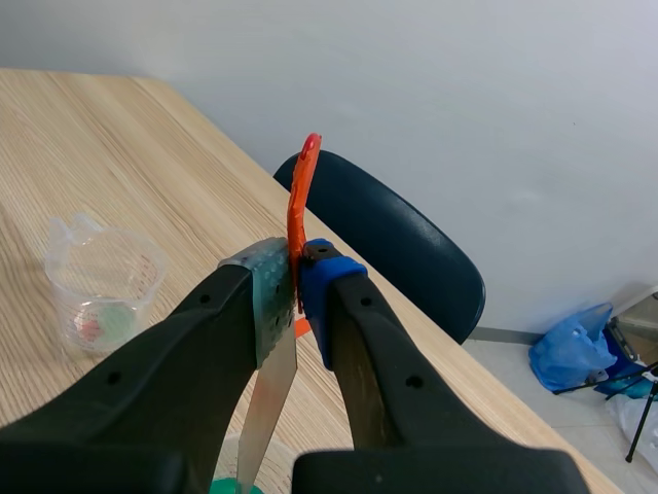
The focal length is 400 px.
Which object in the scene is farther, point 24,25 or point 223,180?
point 24,25

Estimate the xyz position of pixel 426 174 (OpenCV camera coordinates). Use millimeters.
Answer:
(255, -197, 1131)

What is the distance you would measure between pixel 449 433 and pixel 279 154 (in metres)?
1.007

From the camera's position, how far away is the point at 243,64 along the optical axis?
0.862 m

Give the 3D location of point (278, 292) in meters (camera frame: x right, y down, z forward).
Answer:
(-0.017, 0.014, 0.118)

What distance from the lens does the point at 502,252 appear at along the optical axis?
1.399m

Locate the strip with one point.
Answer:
[269, 395]

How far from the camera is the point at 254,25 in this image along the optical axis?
0.816 meters

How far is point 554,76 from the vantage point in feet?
3.260

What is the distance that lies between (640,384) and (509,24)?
165.4cm

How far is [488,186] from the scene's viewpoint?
1197mm

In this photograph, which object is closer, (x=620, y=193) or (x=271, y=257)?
(x=271, y=257)

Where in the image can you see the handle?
(300, 197)

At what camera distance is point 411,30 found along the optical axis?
2.859ft

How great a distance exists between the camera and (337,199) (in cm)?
70.8

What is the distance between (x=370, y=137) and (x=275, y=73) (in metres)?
0.284

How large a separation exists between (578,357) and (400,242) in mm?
1353

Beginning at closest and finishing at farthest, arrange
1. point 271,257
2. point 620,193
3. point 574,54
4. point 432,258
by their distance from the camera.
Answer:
point 271,257 → point 432,258 → point 574,54 → point 620,193

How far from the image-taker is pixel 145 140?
2.179ft
